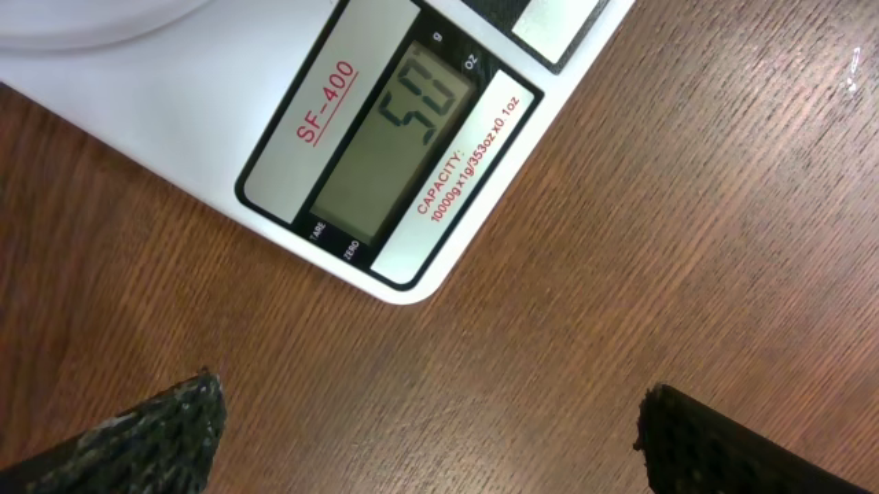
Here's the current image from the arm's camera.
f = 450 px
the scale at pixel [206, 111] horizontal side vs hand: left
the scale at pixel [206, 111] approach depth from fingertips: 43 mm
